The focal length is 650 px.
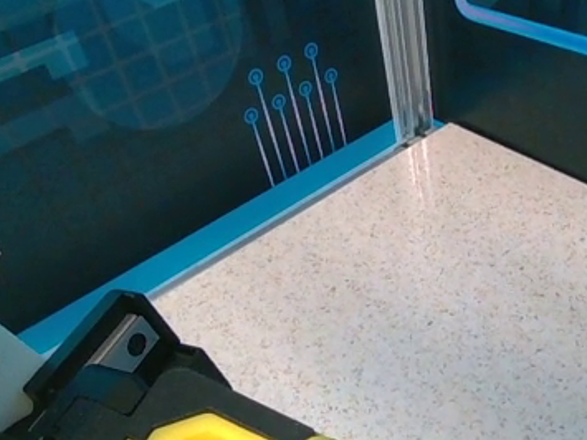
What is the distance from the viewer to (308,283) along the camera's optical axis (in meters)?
0.630

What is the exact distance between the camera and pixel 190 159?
2.338 ft

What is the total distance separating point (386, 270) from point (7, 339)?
49.2 centimetres

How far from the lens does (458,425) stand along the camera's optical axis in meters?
0.471

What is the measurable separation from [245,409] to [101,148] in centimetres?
55.5

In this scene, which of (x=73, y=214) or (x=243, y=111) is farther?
(x=243, y=111)

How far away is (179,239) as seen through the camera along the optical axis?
746 mm

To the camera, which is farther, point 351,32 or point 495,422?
point 351,32

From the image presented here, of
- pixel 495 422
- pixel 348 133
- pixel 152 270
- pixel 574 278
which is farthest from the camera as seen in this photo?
pixel 348 133

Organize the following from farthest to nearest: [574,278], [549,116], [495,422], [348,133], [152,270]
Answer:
[348,133]
[152,270]
[549,116]
[574,278]
[495,422]

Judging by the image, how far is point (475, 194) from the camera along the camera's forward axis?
67.9 centimetres

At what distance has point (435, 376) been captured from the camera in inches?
20.11

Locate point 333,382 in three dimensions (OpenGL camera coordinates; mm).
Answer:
(33, -135, -531)

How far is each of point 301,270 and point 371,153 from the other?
0.224 meters

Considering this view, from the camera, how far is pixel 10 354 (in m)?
0.152

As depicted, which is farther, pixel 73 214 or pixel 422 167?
pixel 422 167

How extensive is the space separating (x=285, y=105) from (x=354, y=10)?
0.441 ft

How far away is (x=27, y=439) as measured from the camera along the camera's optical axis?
0.141 m

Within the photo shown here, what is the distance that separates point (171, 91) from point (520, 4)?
35.8 cm

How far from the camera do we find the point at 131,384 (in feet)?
0.470

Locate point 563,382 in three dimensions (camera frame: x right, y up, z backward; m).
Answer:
(0.209, -0.127, -0.478)

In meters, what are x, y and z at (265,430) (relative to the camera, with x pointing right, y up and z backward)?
(-0.006, -0.043, -0.132)
